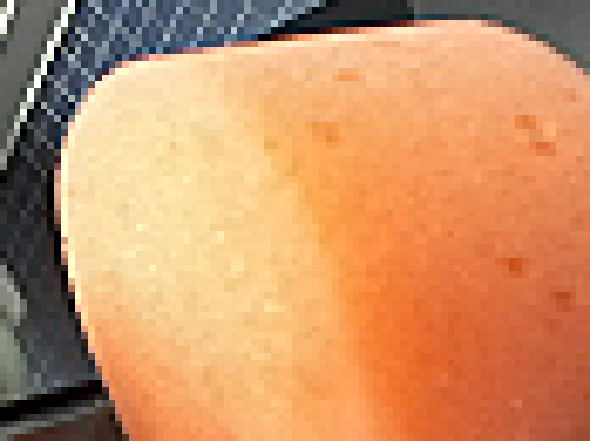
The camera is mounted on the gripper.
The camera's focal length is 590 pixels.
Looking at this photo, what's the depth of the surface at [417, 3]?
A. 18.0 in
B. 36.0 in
A
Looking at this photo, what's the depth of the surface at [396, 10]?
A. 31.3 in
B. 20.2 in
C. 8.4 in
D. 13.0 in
B
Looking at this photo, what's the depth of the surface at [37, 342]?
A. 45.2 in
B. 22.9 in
A
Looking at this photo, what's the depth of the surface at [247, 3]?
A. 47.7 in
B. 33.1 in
B
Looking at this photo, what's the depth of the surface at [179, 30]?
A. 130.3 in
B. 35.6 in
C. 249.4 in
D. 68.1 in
B
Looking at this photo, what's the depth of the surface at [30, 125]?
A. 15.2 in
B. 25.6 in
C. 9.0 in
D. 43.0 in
D
